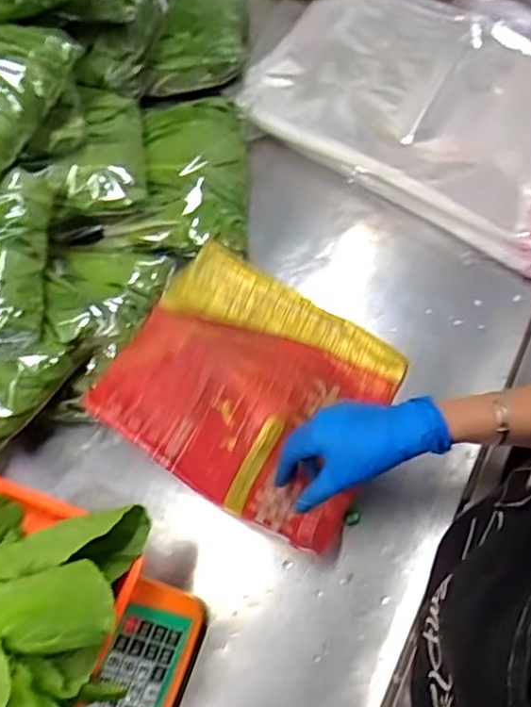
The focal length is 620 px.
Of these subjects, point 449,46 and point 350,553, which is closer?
point 350,553

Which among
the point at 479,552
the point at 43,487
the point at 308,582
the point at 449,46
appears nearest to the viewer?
the point at 479,552

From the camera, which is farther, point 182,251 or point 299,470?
point 182,251

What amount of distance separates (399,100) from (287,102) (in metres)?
0.14

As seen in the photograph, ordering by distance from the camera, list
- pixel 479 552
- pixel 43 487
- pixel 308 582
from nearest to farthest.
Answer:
pixel 479 552, pixel 308 582, pixel 43 487

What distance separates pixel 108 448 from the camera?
26.70 inches

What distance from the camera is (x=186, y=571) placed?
622 millimetres

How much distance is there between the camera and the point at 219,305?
2.305ft

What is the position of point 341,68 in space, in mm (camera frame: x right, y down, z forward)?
(103, -377, 865)

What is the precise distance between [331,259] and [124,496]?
36.5cm

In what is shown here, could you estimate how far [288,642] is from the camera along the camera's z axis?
0.59m

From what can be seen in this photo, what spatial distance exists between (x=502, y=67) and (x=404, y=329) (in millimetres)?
378

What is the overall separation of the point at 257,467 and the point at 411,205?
363 millimetres

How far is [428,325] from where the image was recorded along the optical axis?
0.70 m

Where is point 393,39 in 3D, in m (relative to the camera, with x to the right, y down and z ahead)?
(0.171, -0.415, 0.866)

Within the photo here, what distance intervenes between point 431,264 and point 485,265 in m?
0.06

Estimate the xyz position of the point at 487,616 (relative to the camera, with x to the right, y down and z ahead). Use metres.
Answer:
(0.125, 0.148, 0.334)

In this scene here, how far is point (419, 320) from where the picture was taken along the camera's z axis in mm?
707

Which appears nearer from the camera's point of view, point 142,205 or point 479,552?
point 479,552

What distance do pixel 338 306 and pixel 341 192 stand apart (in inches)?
6.42

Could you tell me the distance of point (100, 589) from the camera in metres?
0.43

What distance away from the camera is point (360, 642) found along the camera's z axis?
57.0 cm

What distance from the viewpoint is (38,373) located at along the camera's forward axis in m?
0.61
